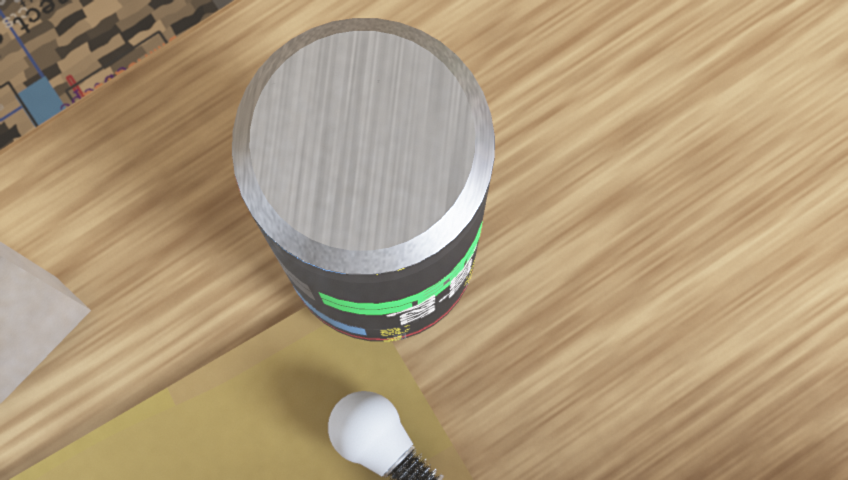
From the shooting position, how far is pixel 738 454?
17.25 inches

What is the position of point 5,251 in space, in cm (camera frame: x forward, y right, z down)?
(37.1, -9.9, 0.3)

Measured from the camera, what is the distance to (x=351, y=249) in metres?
0.309

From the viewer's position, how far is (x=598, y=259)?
0.448m

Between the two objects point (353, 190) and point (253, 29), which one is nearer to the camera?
point (353, 190)

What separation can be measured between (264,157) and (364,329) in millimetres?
105

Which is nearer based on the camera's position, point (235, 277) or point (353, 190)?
point (353, 190)

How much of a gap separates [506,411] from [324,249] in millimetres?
144

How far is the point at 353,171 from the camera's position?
312 millimetres

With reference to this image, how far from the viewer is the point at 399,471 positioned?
42.1cm

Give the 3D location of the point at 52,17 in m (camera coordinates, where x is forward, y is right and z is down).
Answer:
(1.268, -0.299, -0.179)

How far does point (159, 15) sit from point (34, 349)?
0.875 m

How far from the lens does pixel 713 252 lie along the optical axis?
1.469ft

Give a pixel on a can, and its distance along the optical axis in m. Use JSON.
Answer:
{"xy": [367, 173], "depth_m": 0.312}

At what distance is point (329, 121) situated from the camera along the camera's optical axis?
12.35 inches

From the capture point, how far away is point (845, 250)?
0.448 metres

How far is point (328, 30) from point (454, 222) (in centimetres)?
4.7
